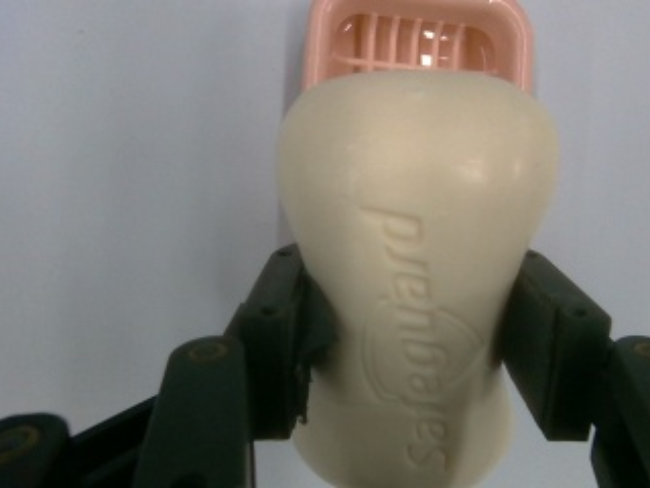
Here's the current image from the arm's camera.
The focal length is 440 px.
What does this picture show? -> It shows a dark gripper holding a pale bar of Safeguard soap in front of a pink slatted dish.
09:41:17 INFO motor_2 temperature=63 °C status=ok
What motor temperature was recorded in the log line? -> 63 °C
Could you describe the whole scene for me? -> A cream-coloured bar of soap with "Safeguard" pressed into it is held between two dark gripper fingers. Behind it is a pink dish with a slatted bottom, partly hidden by the soap. The background is a plain, pale surface.
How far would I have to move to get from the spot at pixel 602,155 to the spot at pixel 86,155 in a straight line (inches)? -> ~8.9 in
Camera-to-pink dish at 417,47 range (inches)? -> ~6.7 in
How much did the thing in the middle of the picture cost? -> I can't tell from the photo.
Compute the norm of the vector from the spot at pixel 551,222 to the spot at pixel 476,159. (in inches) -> ~5.8 in
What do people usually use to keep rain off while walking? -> An umbrella
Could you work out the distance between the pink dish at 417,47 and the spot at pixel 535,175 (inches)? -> ~4.5 in
